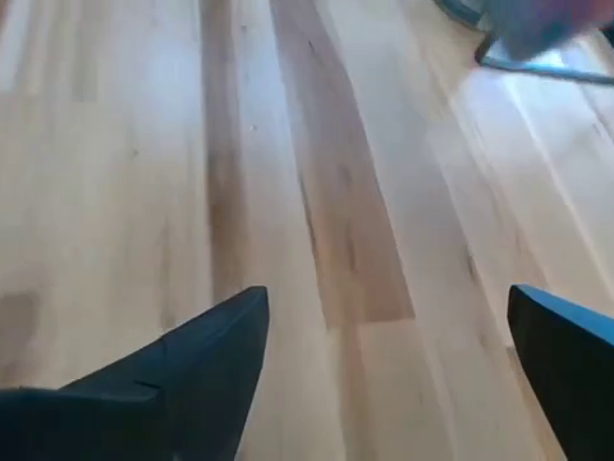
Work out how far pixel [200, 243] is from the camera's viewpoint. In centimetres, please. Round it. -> 18
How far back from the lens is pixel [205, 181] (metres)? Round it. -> 0.20
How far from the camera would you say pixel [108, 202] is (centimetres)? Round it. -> 18
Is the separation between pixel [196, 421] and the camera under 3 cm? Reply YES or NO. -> NO
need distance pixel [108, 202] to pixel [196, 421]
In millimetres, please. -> 132
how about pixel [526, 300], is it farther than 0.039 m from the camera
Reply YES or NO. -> YES
